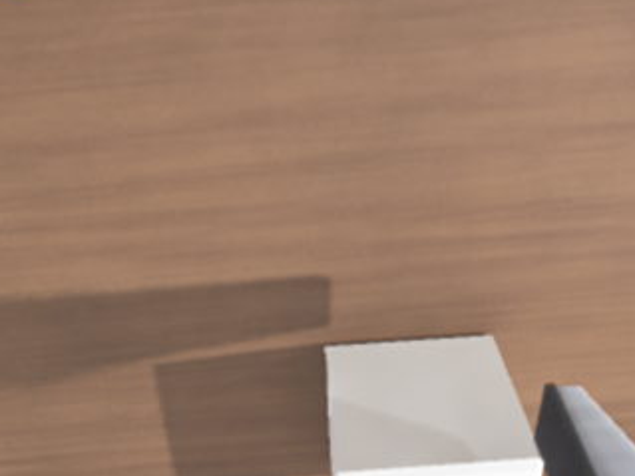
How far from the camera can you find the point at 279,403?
14.4 centimetres

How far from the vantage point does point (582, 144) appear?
0.385 ft

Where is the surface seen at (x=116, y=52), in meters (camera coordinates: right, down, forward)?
(-0.030, -0.028, 0.105)

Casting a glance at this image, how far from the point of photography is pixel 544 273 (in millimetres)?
131

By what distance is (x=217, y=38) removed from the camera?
10.5 centimetres

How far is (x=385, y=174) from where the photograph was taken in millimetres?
118

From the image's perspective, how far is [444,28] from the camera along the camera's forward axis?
10.6 cm

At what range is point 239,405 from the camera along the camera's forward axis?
0.472 feet

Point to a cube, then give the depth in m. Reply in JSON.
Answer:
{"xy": [428, 469], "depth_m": 0.111}

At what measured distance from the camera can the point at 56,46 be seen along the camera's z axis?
0.343ft
